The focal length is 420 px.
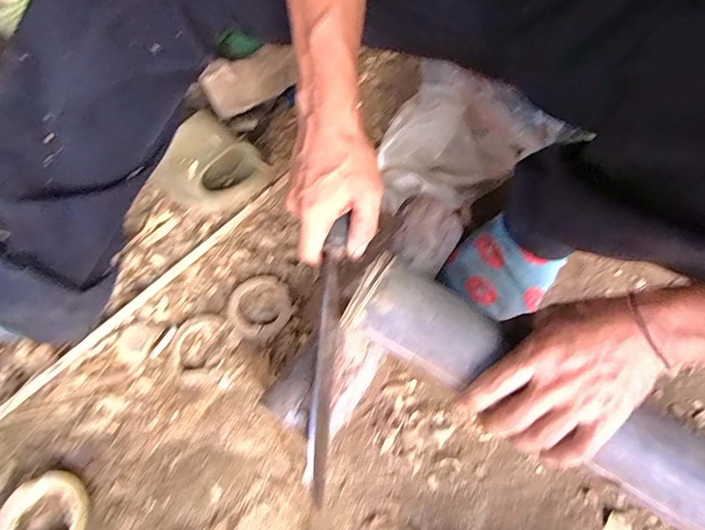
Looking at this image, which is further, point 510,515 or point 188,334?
point 188,334

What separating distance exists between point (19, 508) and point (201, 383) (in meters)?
0.170

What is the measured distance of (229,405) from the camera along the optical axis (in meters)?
0.414

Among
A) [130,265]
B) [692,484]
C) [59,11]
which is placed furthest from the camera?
[130,265]

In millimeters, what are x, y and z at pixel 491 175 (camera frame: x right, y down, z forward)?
(171, -110, 515)

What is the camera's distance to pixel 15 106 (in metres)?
0.388

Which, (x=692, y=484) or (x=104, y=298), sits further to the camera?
(x=104, y=298)

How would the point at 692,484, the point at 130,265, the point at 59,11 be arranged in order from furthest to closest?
the point at 130,265, the point at 59,11, the point at 692,484

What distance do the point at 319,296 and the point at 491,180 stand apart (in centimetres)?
25.4

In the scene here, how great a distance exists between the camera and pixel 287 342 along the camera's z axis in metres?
0.439

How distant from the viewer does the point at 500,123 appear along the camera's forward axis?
19.15 inches

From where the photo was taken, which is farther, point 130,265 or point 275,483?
point 130,265

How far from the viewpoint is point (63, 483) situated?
1.197 ft

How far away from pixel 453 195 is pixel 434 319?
0.666 ft

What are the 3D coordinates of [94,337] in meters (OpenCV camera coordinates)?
(-0.264, 0.074, 0.429)

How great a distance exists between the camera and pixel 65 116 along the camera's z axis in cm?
38.6

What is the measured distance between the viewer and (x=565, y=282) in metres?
0.472

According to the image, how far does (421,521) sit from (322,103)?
36.3cm

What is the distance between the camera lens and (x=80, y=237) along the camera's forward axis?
40.3 centimetres

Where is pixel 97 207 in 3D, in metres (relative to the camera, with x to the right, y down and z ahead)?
(-0.248, -0.056, 0.407)

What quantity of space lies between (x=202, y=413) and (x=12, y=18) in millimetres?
648

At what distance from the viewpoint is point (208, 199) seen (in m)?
0.476
